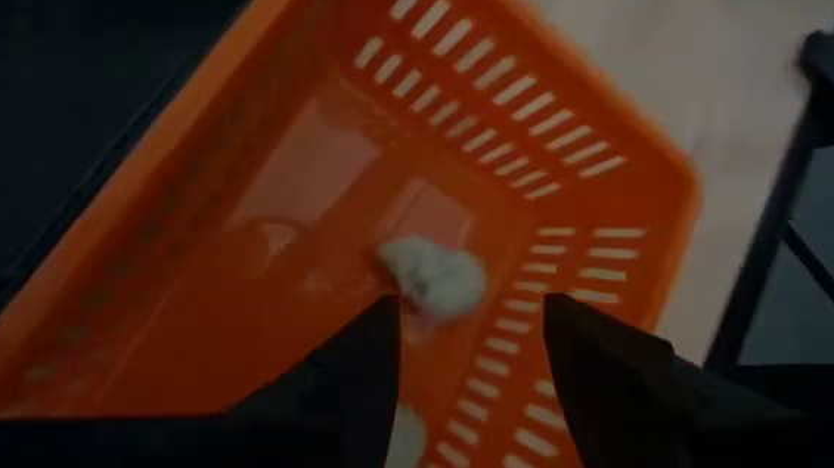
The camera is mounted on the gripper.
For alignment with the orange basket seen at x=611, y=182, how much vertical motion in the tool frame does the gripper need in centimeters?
2.0 up
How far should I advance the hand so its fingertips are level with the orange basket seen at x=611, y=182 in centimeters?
4.3
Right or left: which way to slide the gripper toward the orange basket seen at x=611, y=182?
right
